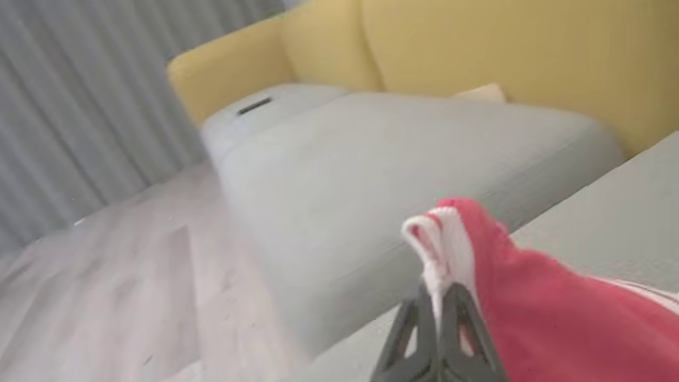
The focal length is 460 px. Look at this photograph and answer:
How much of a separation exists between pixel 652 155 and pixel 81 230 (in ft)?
11.153

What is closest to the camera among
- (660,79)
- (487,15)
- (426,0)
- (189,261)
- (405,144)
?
(660,79)

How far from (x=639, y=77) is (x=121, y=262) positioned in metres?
2.185

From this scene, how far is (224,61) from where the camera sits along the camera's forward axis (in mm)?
2765

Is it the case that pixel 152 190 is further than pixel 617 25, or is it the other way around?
pixel 152 190

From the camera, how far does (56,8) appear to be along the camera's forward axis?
10.894 ft

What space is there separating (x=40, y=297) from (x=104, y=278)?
1.228 ft

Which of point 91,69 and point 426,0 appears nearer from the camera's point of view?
point 426,0

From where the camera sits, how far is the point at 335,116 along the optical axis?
1291 millimetres

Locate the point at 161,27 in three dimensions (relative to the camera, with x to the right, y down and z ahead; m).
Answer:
(-1.152, -1.070, 3.501)

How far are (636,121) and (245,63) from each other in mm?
2382

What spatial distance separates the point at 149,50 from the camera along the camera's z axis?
350.5cm

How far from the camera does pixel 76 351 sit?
156.8 cm

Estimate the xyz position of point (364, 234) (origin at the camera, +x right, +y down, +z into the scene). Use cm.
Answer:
(3.4, 5.8, 61.8)

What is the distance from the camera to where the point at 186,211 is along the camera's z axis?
258.4 cm

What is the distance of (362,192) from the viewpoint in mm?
719

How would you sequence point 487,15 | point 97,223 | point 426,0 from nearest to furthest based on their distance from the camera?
point 487,15, point 426,0, point 97,223

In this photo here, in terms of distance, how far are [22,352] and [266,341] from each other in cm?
113.7

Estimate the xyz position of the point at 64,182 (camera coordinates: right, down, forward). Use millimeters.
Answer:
(-1821, -40, 3511)

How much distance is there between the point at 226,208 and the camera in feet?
7.622

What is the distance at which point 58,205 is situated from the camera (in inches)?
138.94

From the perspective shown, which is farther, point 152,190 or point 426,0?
point 152,190

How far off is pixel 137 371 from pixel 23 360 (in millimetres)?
660
